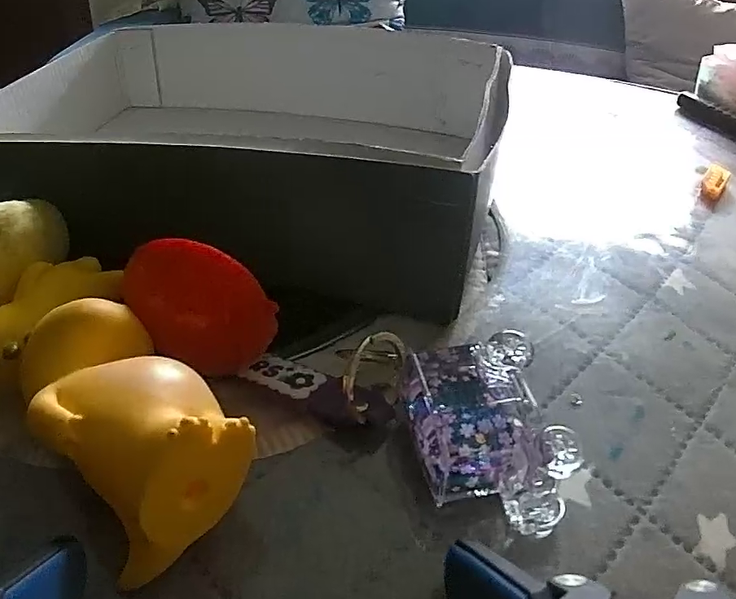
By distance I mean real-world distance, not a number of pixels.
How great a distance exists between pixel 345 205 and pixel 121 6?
1.818 meters

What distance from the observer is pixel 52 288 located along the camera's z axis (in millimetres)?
208

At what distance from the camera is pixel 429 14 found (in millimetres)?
1743

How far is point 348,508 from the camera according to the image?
0.176 metres

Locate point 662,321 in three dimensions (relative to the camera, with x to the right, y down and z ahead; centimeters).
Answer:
(14.0, 0.5, 26.3)

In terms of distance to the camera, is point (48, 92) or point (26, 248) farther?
point (48, 92)

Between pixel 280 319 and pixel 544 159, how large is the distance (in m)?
0.244

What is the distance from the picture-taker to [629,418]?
212mm

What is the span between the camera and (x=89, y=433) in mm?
137

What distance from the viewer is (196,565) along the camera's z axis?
0.512 feet

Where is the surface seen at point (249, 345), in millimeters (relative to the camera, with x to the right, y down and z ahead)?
(-40, 15, 201)

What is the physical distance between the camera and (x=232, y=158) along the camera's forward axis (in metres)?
0.223

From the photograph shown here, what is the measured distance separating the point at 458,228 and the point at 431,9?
176.3cm

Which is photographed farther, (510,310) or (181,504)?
(510,310)

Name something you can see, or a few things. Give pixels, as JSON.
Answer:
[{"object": "ring", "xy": [355, 367]}]

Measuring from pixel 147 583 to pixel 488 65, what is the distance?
0.337 m

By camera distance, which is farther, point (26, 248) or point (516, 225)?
point (516, 225)

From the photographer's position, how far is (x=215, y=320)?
0.191m
